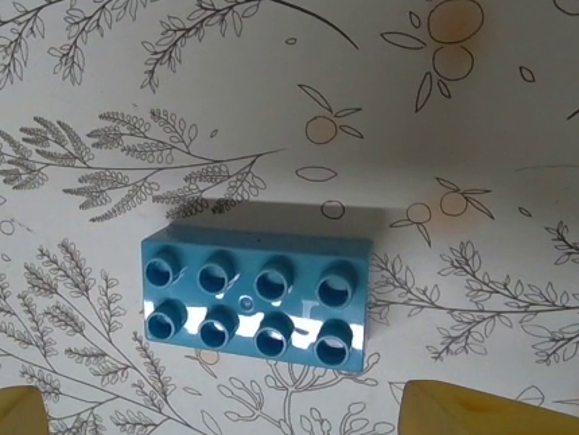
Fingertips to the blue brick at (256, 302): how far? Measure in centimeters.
5.1 cm
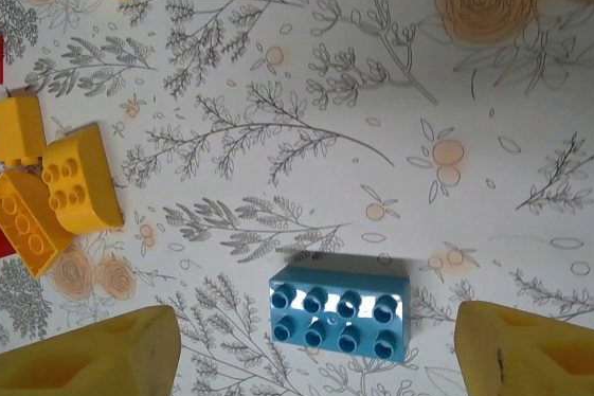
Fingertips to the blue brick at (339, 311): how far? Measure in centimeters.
9.2 cm
